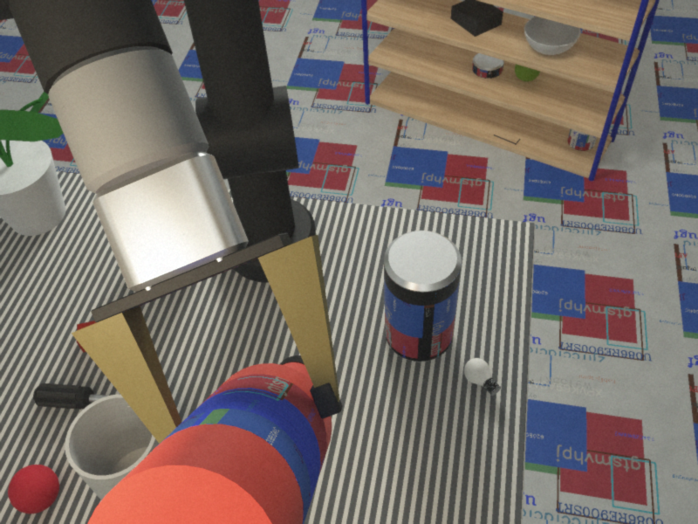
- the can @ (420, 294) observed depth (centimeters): 59.6
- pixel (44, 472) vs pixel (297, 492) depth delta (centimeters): 36.1
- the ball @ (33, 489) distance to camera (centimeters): 58.8
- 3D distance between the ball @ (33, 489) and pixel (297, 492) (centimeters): 43.7
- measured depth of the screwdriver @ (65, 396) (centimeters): 65.8
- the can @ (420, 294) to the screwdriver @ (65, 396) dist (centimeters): 34.0
